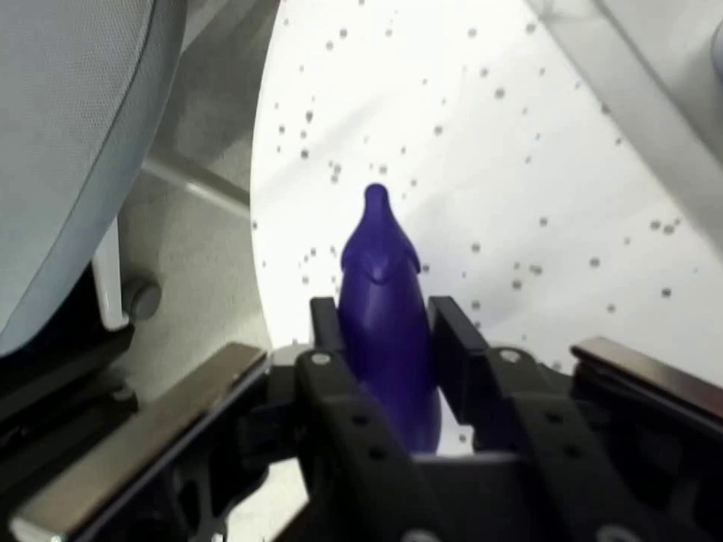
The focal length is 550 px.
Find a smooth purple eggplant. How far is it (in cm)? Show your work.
Location: (385, 330)
Edges: (340, 328), (427, 314)
Span in pixels = √((427 - 340)² + (328 - 314)²) = 88 px
True span ≈ 2.4 cm
Depth = focal length × true span / span in pixels = 550 × 2.4 / 88 = 15.0 cm
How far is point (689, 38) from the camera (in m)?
0.221
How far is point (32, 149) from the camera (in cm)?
39.4
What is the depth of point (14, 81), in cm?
38.8
